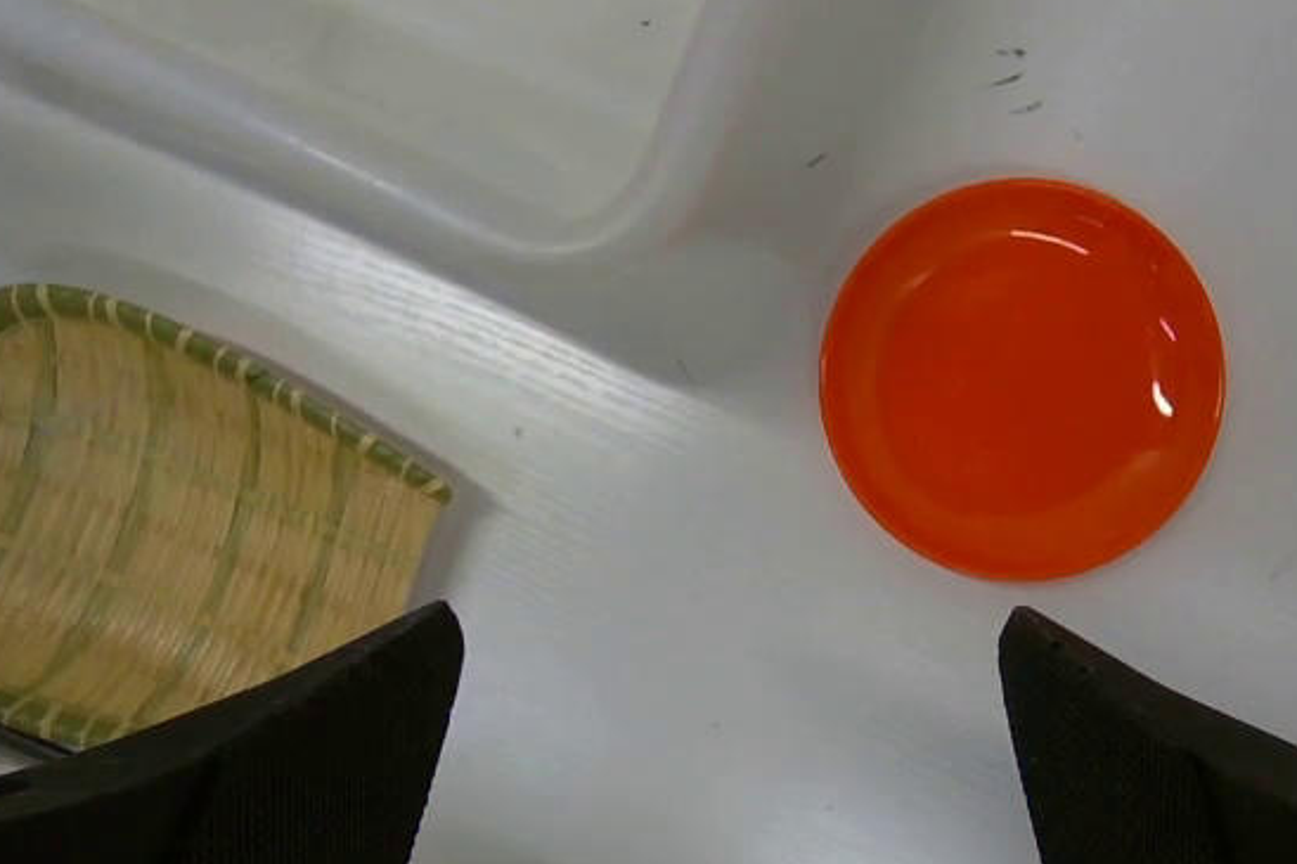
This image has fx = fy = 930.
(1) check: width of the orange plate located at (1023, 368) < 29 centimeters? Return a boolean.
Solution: True
